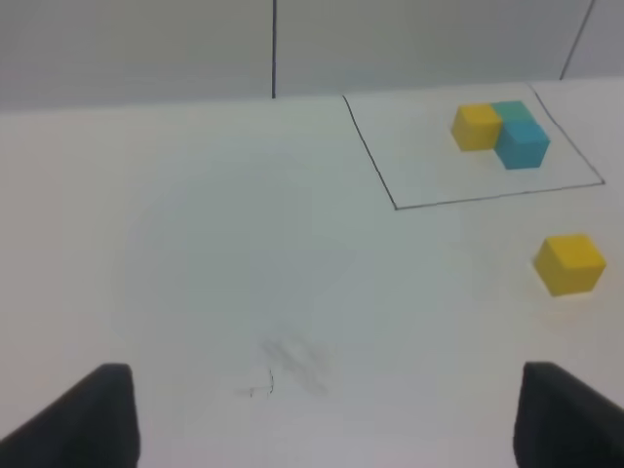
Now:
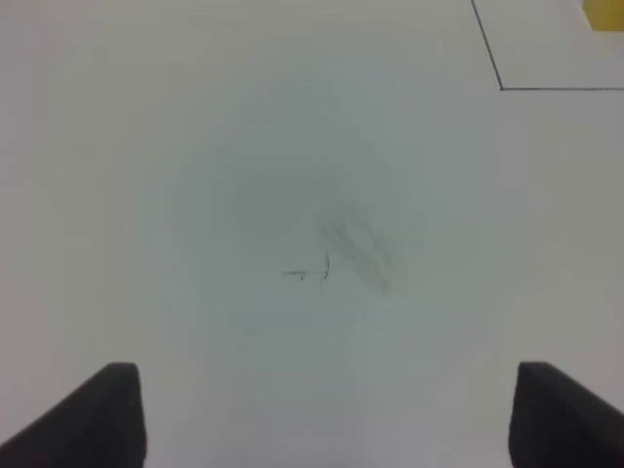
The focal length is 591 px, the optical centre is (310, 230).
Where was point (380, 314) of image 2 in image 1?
[322, 416]
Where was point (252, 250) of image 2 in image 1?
[202, 375]
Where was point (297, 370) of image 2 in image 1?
out of view
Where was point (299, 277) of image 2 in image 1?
[248, 393]
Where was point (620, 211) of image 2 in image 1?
[504, 298]
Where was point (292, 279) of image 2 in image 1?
[241, 396]
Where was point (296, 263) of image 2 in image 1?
[244, 381]
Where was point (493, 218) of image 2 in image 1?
[404, 318]
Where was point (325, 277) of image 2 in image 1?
[270, 390]
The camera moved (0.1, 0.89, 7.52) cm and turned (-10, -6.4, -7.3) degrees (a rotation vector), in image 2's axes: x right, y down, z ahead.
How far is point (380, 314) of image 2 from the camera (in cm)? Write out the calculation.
Same point in image 1: (322, 416)
Lens distortion: small
Without the rotation = (322, 416) rotated by (10, 6.4, 7.3) degrees = (370, 313)
Parallax in x = 370 - 380 = -10 px
Pixels from centre = 370 - 310 = 60 px
Depth = (focal length * move right - pixels from centre * move ahead) / parallax = (591 * 0.1 - 60 * 7.52) / (-10) = (59.1 - 451.2) / (-10) = -392.1 / (-10) = 39.2 cm
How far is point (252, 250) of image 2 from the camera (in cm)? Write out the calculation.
Same point in image 1: (202, 375)
Lens distortion: small
Without the rotation = (202, 375) rotated by (10, 6.4, 7.3) degrees = (261, 258)
Parallax in x = 261 - 252 = 9 px, too small to triangulate
Estimated depth ≈ 41.1 cm
